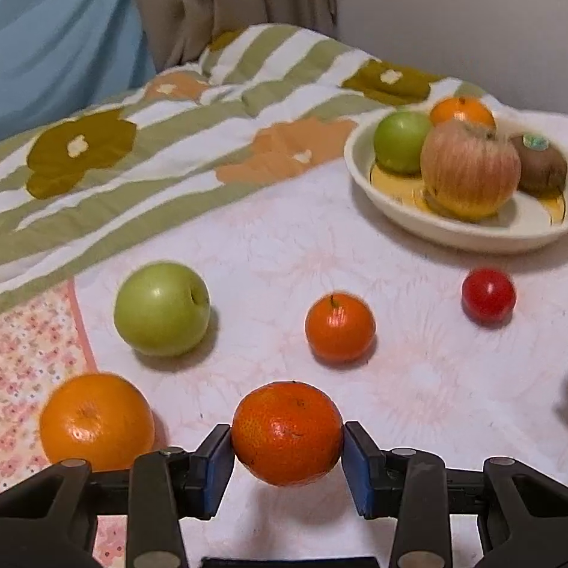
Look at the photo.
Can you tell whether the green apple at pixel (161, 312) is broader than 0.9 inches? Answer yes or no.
Yes
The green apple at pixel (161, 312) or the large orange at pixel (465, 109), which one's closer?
green apple
